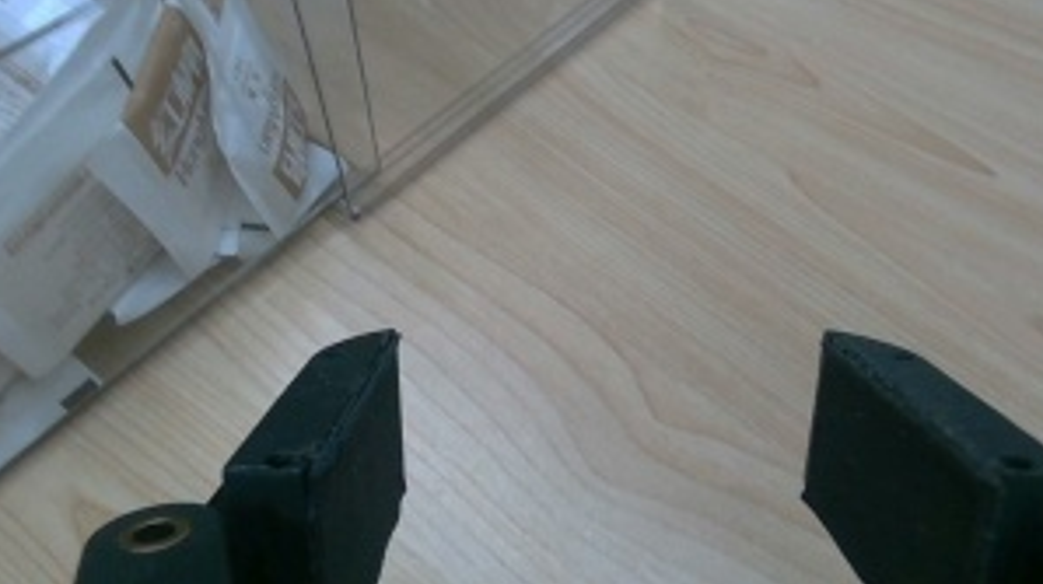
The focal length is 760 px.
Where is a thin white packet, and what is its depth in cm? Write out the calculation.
Location: (40, 250)
Edges: (20, 129), (153, 236)
Span in the image = √((153 - 20)² + (236 - 129)²) = 171 px
Actual span ≈ 4.0 cm
Distance from the camera = focal length · actual span / span in the image = 760 · 4.0 / 171 = 17.8 cm
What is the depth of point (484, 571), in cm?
19.4
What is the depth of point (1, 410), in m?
0.19
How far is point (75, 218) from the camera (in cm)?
18.0
